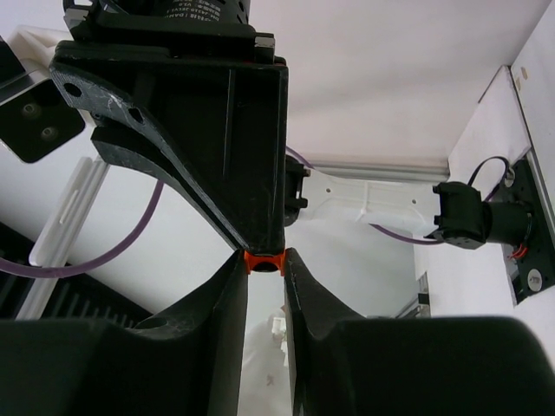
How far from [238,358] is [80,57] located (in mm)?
136

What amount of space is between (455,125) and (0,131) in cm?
79.2

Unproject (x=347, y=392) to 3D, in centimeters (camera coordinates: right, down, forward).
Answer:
(0.7, 2.0, 3.7)

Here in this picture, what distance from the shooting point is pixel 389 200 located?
48.2cm

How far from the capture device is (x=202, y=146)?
0.145m

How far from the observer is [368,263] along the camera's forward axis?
1205 millimetres

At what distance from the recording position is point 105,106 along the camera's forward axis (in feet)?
0.492

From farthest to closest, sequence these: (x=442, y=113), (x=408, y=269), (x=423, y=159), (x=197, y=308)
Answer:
(x=408, y=269) → (x=423, y=159) → (x=442, y=113) → (x=197, y=308)

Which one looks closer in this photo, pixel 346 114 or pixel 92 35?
pixel 92 35

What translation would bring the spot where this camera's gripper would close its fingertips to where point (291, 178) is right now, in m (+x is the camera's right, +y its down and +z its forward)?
(0.022, -0.063, 0.325)

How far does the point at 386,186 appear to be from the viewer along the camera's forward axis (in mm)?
490

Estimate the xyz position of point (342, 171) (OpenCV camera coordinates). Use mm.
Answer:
(163, -102, 891)

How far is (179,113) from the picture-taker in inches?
5.94

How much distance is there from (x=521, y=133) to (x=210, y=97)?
56.1 cm

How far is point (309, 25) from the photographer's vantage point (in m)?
0.586

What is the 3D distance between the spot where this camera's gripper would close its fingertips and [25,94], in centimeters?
15.2

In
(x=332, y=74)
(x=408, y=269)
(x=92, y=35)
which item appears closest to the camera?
(x=92, y=35)

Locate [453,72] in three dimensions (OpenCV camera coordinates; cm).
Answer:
(32.4, -25.6, 62.9)

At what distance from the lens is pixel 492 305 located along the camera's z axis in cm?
57.9

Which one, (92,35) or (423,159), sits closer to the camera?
(92,35)

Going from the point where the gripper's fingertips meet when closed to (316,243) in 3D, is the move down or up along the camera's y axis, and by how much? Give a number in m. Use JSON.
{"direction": "down", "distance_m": 0.092}

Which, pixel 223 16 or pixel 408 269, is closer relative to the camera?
pixel 223 16

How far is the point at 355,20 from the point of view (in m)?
0.567

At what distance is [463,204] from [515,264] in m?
0.149

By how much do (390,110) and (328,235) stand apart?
467mm

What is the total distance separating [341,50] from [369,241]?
62.1cm

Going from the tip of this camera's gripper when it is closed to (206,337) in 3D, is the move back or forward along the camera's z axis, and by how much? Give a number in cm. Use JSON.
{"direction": "back", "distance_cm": 8.2}
